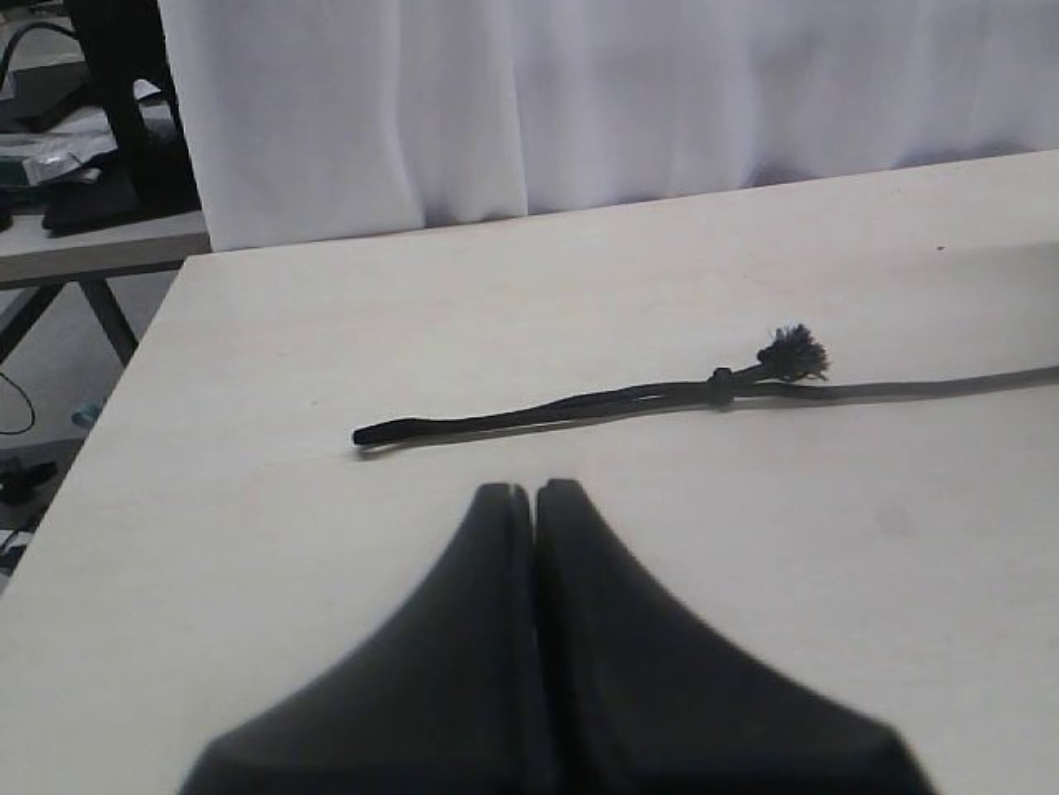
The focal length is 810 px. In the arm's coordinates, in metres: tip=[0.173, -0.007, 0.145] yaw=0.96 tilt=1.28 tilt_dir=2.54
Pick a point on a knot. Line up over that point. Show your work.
Knot: pixel (722, 386)
Spot straight below the gripper: below the picture
Gap right in the picture ~ 0.101 m
Gap up in the picture ~ 0.277 m
Picture right, in the arm's axes = (cos(yaw), sin(yaw)) = (cos(0.96), sin(0.96)) = (0.574, 0.819)
Picture up, in the arm's axes = (-sin(yaw), cos(yaw)) = (-0.819, 0.574)
Move = gap right * picture right + gap up * picture up = 0.101 * (0.574, 0.819) + 0.277 * (-0.819, 0.574) = (-0.169, 0.242) m
New position = tip + move = (0.173, -0.007) + (-0.169, 0.242) = (0.004, 0.235) m
Distance to move = sqrt((-0.169)**2 + 0.242**2) = 0.295 m
Lined up before moving (within 0.02 m)? 0.295 >= 0.02, so no
